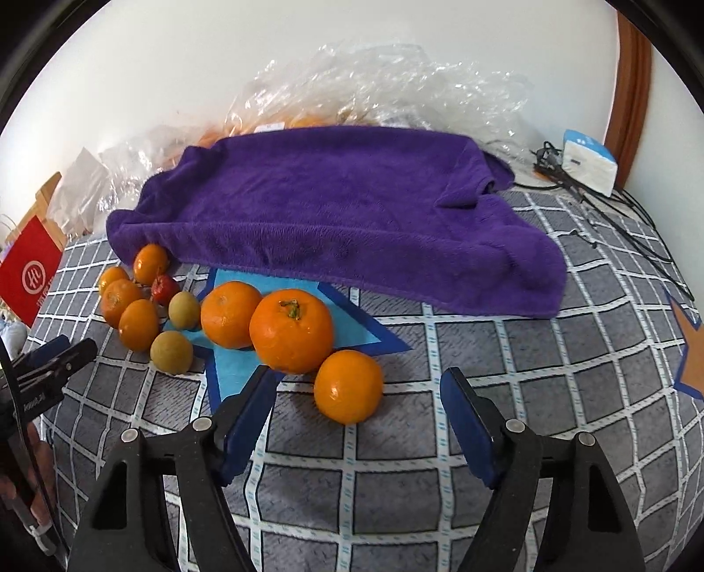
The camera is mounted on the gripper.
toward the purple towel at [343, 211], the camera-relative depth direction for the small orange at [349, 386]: farther
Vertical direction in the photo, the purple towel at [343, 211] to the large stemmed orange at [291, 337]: down.
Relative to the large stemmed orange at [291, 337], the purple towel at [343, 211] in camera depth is farther.
